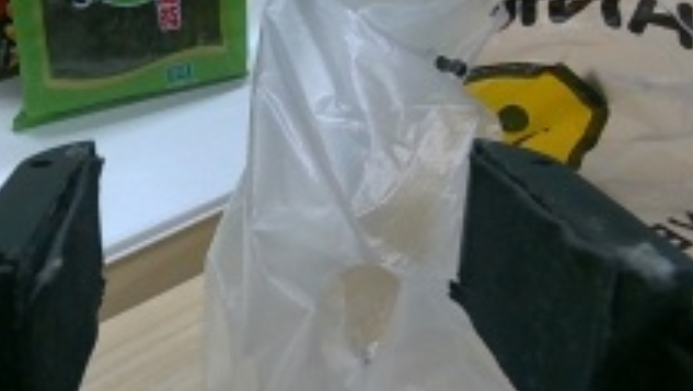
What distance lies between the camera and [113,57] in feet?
0.961

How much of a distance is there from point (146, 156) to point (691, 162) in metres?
0.215

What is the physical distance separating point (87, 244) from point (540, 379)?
0.189ft

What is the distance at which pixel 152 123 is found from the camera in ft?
1.025

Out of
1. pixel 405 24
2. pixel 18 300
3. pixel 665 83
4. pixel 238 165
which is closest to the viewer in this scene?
pixel 18 300

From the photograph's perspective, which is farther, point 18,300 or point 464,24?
point 464,24

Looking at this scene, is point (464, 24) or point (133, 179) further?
point (133, 179)

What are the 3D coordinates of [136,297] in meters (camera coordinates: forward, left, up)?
(0.248, 0.075, -0.036)

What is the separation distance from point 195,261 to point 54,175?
0.180 meters

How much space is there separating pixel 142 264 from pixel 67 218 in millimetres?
171

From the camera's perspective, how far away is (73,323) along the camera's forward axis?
0.083m

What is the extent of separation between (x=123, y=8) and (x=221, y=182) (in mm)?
84

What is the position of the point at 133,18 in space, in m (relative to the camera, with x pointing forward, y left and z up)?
(0.289, 0.090, 0.075)

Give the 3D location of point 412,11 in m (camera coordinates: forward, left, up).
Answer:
(0.227, -0.020, 0.058)

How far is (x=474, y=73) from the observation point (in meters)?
0.256

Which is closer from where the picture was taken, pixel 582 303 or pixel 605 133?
pixel 582 303

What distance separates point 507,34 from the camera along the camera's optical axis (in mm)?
251

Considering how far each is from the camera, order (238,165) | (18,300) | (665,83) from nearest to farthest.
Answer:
(18,300) → (665,83) → (238,165)

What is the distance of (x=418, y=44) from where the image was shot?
229 millimetres

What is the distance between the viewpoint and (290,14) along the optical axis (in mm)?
178

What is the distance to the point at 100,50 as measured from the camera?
288mm

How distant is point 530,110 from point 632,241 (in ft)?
0.657

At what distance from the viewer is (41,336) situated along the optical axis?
6.9 cm
